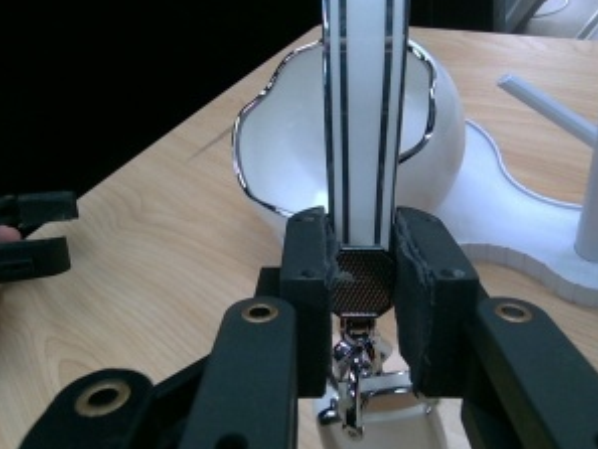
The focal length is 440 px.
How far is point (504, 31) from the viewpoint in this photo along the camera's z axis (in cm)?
142.8

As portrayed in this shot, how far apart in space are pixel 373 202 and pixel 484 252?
0.179 meters

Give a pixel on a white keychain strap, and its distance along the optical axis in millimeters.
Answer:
(363, 101), 83 millimeters

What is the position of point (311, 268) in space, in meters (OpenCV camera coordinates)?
(0.002, 0.008, 0.079)

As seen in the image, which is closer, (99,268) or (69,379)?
(69,379)

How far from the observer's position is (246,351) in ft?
0.210

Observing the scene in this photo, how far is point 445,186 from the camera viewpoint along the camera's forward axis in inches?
8.98

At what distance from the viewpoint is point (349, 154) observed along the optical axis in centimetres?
8.7

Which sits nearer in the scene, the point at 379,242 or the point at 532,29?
the point at 379,242

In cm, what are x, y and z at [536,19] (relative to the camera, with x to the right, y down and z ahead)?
(90.1, -77.9, 159.1)

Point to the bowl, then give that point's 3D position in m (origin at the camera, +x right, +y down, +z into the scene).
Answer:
[303,150], at (0.003, -0.051, 0.302)

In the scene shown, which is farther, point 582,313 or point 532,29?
point 532,29

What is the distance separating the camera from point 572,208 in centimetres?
23.9

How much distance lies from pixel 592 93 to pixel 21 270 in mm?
412

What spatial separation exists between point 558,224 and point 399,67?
201 mm

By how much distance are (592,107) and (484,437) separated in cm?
32.8

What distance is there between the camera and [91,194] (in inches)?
17.34

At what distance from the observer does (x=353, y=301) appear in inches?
3.78

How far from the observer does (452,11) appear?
127.1 cm
